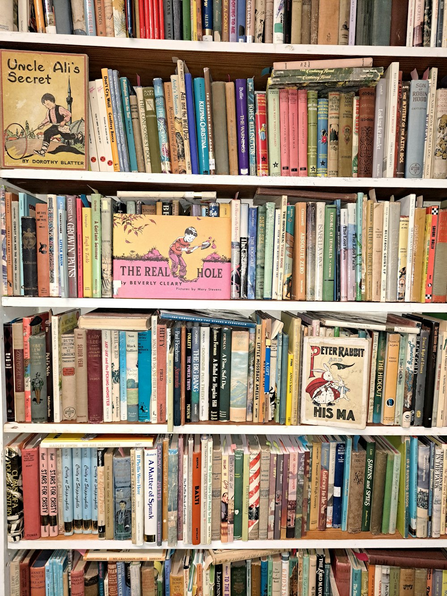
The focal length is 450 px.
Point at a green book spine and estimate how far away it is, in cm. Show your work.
Pixel: (96, 245)
Opposite edges: (95, 194), (96, 297)
Size in the image = √((96 - 95)² + (297 - 194)²) = 103 px
Physical size ≈ 21.0 cm
Depth = focal length · physical size / size in the image = 450 · 21.0 / 103 = 91.7 cm
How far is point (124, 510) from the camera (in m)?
0.949
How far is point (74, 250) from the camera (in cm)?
90.9
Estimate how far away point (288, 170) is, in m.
0.929
